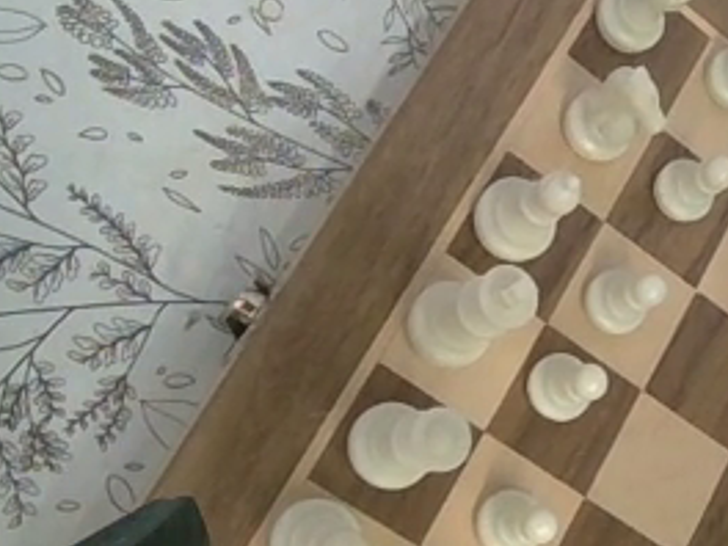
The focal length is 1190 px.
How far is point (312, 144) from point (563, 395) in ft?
0.29

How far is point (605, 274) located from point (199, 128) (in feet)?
0.34

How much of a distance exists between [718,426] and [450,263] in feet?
0.26

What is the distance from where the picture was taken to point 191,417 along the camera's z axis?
28.1 cm

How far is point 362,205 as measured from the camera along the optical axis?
27.6 centimetres

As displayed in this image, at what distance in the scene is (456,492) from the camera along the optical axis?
268mm

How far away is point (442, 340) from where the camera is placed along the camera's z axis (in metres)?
0.27

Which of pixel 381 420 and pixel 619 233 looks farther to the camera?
pixel 619 233

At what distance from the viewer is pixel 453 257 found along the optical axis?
279 millimetres

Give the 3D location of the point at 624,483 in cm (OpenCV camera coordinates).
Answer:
(6.3, 5.1, 27.9)

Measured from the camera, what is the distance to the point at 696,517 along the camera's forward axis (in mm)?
282

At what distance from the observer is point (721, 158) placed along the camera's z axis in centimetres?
27.6

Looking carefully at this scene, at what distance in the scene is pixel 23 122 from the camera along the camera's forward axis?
0.28 m

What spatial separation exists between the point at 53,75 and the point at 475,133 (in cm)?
9.6

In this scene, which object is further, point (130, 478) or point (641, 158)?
point (641, 158)

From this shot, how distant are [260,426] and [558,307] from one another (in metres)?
0.08

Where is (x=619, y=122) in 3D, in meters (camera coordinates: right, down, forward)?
(0.059, -0.035, 0.271)

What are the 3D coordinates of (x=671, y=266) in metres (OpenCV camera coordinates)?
(0.078, -0.002, 0.294)

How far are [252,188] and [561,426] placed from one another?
9.3 cm

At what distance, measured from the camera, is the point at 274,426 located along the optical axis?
0.26m
